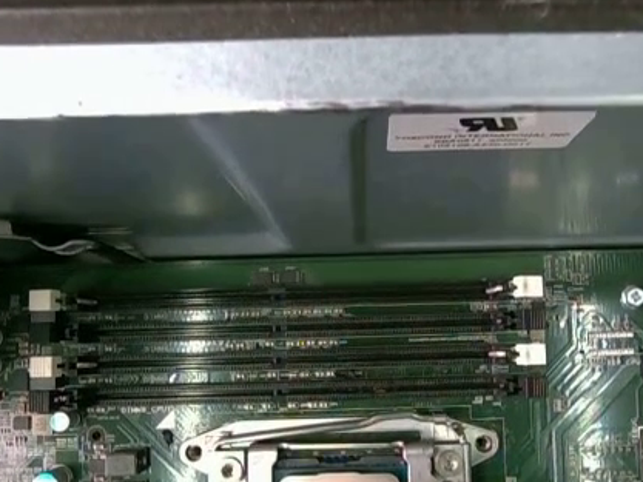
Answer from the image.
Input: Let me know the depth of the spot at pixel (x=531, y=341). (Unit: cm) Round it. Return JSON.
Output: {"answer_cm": 18}
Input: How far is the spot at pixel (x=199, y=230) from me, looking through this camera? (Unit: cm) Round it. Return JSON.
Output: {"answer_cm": 18}
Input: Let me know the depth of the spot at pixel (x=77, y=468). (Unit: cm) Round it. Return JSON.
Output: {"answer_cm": 20}
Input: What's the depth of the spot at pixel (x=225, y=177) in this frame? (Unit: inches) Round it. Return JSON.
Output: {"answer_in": 5}
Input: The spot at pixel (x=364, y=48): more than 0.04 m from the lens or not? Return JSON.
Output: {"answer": true}
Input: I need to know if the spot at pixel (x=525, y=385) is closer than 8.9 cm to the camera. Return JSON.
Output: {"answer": false}
